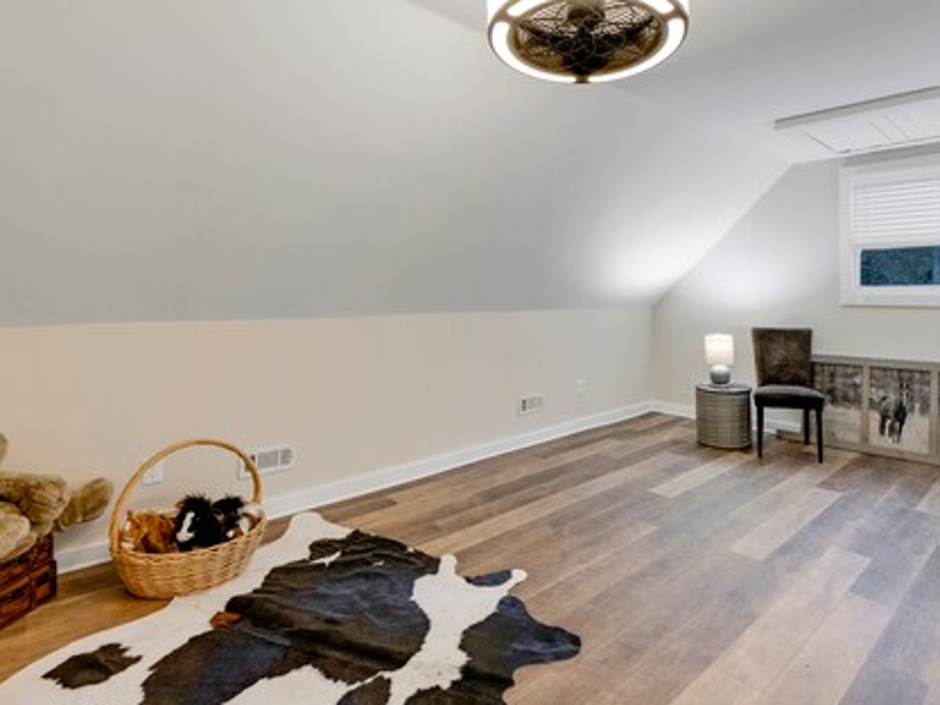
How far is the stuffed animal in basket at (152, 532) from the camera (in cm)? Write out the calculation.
Opposite edges: (122, 532), (174, 532)
Real span: about 21.9 cm
Span in the image = 174 - 122 = 52 px
Focal length: about 590 px
Distance = focal length * real span / span in the image = 590 * 21.9 / 52 = 248.5 cm
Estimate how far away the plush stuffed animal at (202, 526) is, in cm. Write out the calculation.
Opposite edges: (199, 494), (199, 549)
Real span: about 23.1 cm
Span in the image = 549 - 494 = 55 px
Distance = focal length * real span / span in the image = 590 * 23.1 / 55 = 247.8 cm
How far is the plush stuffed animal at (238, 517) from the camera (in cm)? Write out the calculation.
Opposite edges: (218, 519), (260, 504)
Real span: about 19.7 cm
Span in the image = sqrt((260 - 218)^2 + (519 - 504)^2) = 45 px
Distance = focal length * real span / span in the image = 590 * 19.7 / 45 = 258.3 cm
